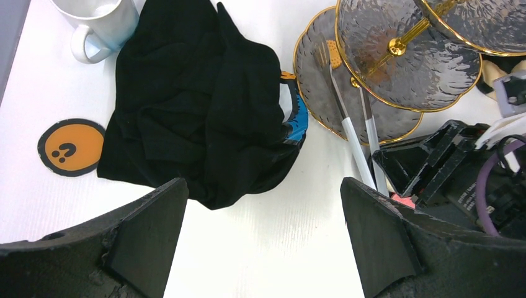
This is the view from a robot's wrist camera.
Query: Would shifting the white mug at pixel (98, 21) to the right, in the camera's view, reduce its clearance from the bottom tier at pixel (310, 81)?
Result: Yes
Query: To put the orange smiley coaster at pixel (71, 147) dead centre, is aiming the camera a bit more to the left the correct fix?
Result: Yes
Query: To drag a cursor across this photo from the bottom tier at pixel (310, 81) to the white mug at pixel (98, 21), which way would you move the mouse, right or left?
Result: Left
